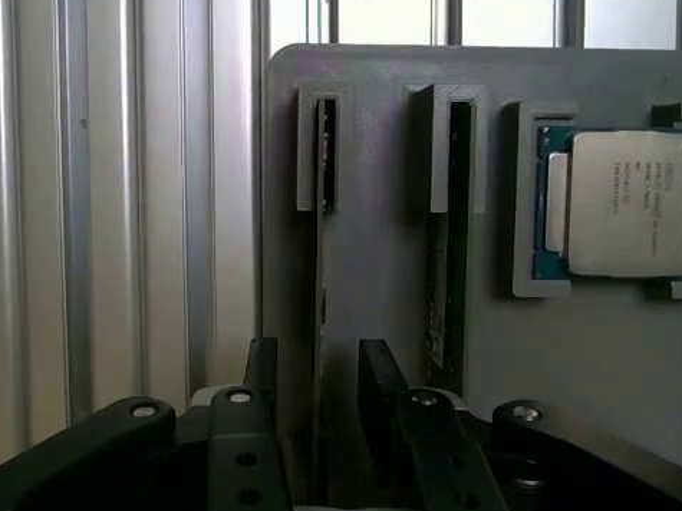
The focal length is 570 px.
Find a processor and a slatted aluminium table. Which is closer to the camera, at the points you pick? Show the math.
Processor: pixel (628, 203), depth ≈ 16.1 cm
Slatted aluminium table: pixel (101, 129), depth ≈ 18.4 cm
Compare the depths: 16.1 < 18.4
Answer: processor
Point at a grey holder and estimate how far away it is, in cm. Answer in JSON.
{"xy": [382, 260], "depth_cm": 17.7}
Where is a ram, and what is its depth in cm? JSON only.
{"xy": [322, 274], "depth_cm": 16.5}
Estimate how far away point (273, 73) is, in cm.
17.7
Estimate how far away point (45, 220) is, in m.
0.186
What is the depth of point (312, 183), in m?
0.156
